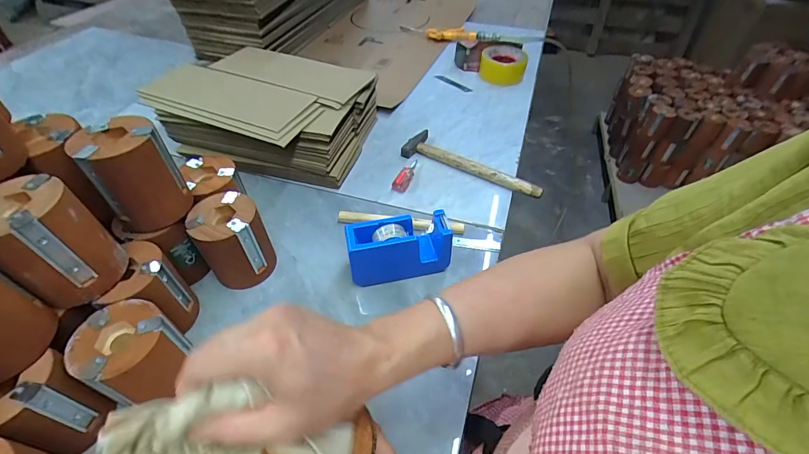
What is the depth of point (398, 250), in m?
0.46
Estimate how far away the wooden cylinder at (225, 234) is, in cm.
47.5
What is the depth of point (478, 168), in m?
0.64
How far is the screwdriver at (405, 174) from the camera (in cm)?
63.3
